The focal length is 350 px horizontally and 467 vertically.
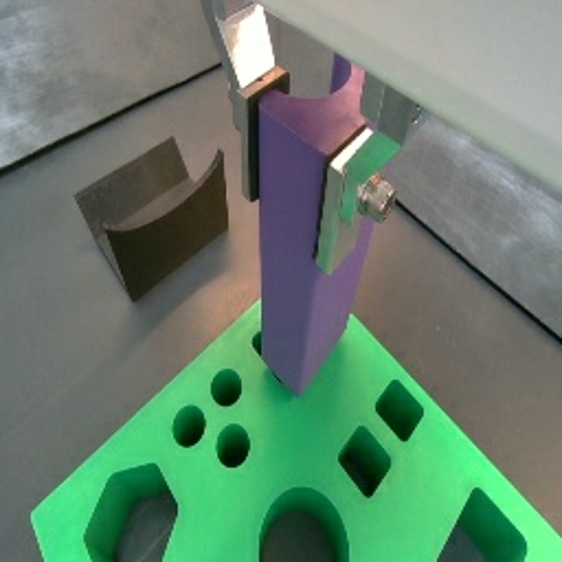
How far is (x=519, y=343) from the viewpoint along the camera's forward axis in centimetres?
32.6

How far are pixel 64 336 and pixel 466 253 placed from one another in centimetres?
41.0

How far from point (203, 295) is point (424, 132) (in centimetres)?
28.7

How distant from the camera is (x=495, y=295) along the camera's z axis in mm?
353

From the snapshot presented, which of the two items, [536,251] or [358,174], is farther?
[536,251]

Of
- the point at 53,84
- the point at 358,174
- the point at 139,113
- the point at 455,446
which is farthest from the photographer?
the point at 139,113

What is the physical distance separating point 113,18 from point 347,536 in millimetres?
505

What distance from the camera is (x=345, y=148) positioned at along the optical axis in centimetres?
12.3

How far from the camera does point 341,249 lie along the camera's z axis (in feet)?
0.473

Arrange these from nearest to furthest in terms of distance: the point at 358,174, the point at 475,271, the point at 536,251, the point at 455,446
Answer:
1. the point at 358,174
2. the point at 455,446
3. the point at 536,251
4. the point at 475,271

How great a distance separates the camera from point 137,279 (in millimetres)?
326

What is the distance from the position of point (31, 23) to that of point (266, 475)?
45.0 centimetres

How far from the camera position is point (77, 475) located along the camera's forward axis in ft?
0.699

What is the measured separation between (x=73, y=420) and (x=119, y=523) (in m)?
0.082

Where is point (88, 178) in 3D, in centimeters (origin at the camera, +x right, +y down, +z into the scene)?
(-22.8, -9.6, 42.0)

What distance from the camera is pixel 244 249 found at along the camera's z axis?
0.373 meters

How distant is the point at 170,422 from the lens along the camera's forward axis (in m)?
0.231

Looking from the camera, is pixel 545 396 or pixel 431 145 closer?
pixel 545 396

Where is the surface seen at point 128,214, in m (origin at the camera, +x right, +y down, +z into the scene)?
(-0.163, -0.058, 0.382)

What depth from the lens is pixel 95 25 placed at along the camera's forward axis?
42.9 cm

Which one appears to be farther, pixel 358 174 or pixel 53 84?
pixel 53 84

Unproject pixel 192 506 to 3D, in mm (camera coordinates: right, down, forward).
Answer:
(-50, 101, 207)

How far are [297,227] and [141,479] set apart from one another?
6.92 inches
